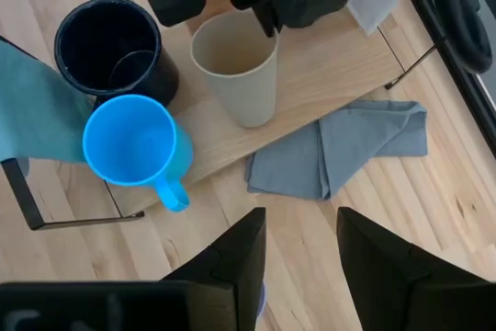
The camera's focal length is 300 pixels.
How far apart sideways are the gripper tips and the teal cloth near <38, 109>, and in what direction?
left 8.9 inches
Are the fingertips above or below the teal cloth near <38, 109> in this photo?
below
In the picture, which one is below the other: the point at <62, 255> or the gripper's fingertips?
the point at <62, 255>
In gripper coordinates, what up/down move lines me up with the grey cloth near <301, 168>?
down 3.5 inches
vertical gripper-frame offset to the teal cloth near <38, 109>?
up 0.4 inches
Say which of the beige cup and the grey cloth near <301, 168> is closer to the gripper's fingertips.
the beige cup
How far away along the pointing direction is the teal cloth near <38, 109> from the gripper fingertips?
6.7 inches
